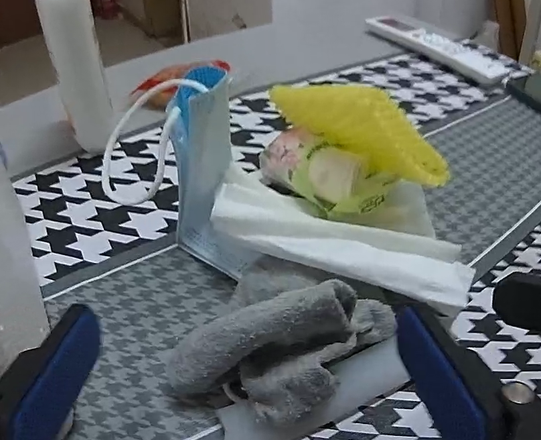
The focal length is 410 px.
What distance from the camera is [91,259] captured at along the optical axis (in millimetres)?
219

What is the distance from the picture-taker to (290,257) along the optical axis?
0.183 metres

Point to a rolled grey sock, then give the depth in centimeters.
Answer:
(278, 343), 13.7 centimeters

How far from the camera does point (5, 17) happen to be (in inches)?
104.69

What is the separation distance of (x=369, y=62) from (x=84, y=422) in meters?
0.401

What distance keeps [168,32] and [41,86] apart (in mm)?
951

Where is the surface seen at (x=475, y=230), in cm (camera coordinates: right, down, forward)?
(12.4, 0.8, 22.9)

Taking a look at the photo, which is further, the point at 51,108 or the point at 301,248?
the point at 51,108

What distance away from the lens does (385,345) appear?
17.1cm

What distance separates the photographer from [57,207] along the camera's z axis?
9.86 inches

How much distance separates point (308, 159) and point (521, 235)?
0.144 meters

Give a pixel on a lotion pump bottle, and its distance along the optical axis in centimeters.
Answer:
[70, 41], 23.0 centimeters

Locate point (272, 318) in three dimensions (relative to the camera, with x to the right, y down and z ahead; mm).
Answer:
(1, 32, 129)

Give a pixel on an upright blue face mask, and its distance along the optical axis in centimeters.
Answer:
[204, 169], 19.2 centimeters

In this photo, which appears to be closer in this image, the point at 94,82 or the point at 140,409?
the point at 140,409

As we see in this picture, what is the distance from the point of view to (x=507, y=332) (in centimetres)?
17.9

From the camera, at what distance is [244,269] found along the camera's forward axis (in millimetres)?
196

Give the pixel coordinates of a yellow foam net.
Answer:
[365,129]

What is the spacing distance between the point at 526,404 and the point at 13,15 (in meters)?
3.878

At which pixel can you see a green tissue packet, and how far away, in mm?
(331, 176), 211 mm

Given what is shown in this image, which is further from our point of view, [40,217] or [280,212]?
[40,217]

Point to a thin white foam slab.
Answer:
[311,417]

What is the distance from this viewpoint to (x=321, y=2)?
134.0cm
